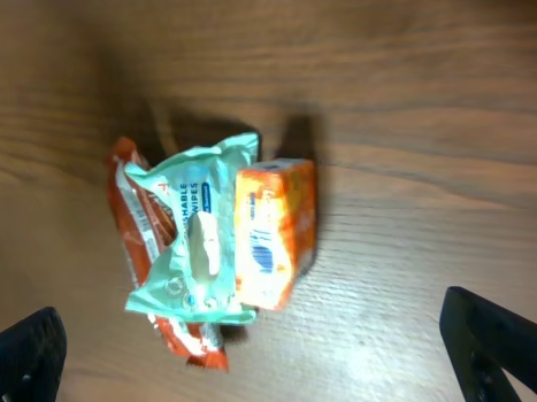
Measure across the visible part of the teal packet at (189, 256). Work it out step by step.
Physical span ≈ 10.9 cm
Endpoints: (188, 322), (191, 149)
Span in pixels = √((191 - 188)² + (322 - 149)²) = 173 px
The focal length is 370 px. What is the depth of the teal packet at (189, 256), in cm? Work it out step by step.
Distance = focal length × physical span / span in pixels = 370 × 10.9 / 173 = 23.3 cm
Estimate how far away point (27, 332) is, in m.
0.079
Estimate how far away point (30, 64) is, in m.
0.306
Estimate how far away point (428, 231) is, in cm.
20.4
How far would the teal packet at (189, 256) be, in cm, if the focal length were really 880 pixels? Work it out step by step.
Distance = focal length × physical span / span in pixels = 880 × 10.9 / 173 = 55.4 cm
